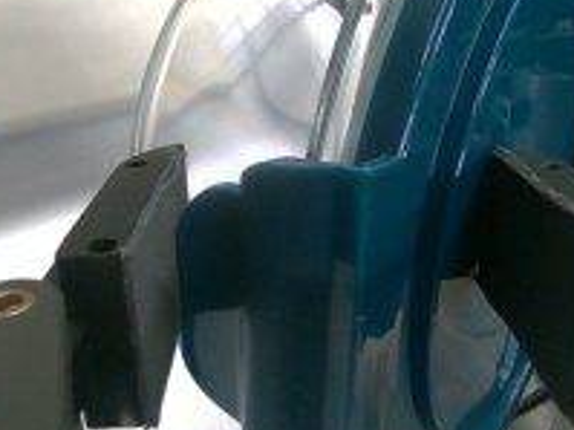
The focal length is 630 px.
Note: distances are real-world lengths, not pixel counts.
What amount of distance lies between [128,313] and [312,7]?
0.229 feet

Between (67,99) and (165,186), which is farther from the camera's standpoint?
(67,99)

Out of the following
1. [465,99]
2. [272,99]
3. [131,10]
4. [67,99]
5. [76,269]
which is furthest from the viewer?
[131,10]

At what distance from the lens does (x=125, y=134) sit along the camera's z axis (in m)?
0.35

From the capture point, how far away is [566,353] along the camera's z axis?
86mm

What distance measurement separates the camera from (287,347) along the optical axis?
0.306 ft

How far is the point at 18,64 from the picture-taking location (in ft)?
1.01

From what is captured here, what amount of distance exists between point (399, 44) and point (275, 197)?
0.095 feet

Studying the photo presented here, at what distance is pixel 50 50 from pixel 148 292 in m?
0.28

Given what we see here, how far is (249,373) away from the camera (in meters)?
0.10

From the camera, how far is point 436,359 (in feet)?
0.39

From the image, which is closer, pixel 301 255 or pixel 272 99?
pixel 301 255

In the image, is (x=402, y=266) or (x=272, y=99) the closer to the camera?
(x=402, y=266)

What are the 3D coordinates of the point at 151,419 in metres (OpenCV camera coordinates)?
(-0.018, 0.028, 0.085)

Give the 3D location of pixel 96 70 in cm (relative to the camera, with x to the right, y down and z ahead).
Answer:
(-10.4, -7.9, 34.1)

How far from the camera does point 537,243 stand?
0.09m

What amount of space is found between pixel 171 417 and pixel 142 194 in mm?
218

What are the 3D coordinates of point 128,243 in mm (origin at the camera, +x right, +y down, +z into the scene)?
(-20, 4, 79)

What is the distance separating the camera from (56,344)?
2.66 inches

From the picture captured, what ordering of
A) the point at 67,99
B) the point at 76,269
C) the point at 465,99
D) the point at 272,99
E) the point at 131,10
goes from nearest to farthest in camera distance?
the point at 76,269
the point at 465,99
the point at 272,99
the point at 67,99
the point at 131,10

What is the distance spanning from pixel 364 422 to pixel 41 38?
0.978 feet

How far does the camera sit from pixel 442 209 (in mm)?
99

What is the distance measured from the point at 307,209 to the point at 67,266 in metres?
0.03
